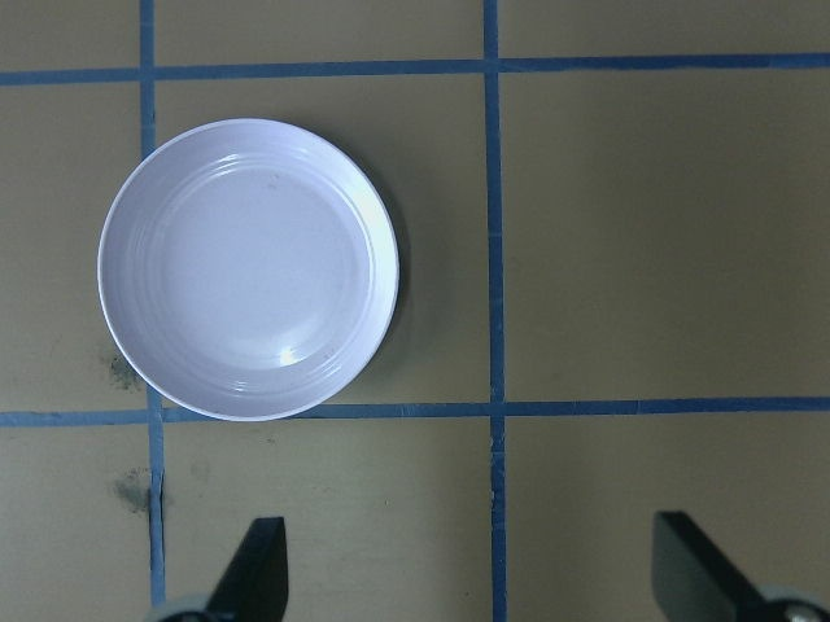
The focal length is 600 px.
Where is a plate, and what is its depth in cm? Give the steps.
Location: (249, 253)
Endpoints: (97, 269), (397, 269)
Size in pixels = 397 - 97 = 300 px
Actual size ~ 19.7 cm
Distance = focal length * actual size / size in pixels = 600 * 19.7 / 300 = 39.4 cm
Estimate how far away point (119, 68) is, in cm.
41.8
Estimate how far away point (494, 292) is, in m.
0.415
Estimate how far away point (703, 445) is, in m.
0.414
